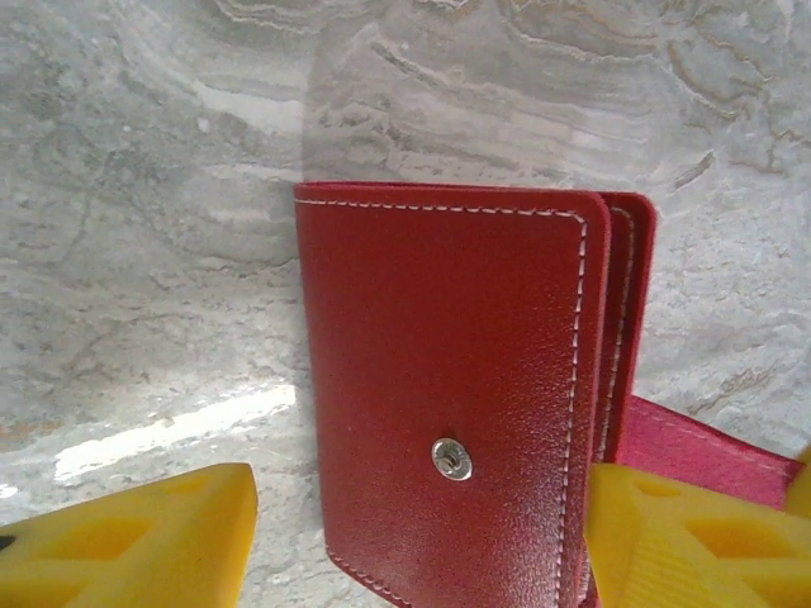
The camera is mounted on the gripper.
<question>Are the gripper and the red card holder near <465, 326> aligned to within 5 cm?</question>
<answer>yes</answer>
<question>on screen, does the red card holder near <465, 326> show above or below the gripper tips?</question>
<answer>In the 2D image, the red card holder near <465, 326> is above the gripper tips.</answer>
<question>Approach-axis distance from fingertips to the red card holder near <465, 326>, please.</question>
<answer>Around 1.5 cm forward.</answer>
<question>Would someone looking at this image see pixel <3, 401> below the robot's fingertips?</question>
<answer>No.</answer>
